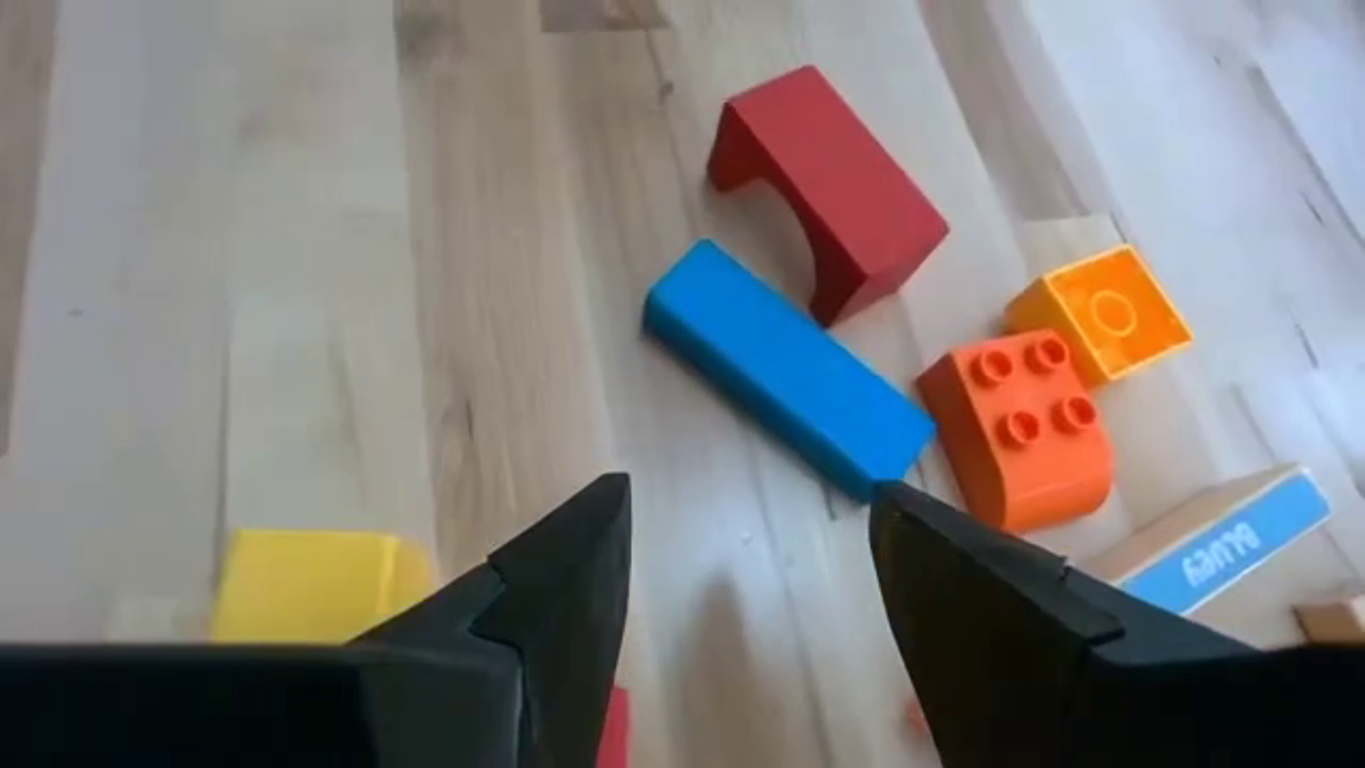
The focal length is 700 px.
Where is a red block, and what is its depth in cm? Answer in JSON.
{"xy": [794, 139], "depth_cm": 17.6}
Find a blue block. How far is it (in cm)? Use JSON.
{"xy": [856, 427], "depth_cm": 16.5}
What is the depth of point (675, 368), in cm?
18.0
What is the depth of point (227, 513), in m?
0.151
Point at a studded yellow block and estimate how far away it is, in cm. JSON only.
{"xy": [1097, 299], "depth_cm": 18.2}
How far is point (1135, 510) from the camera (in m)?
0.185
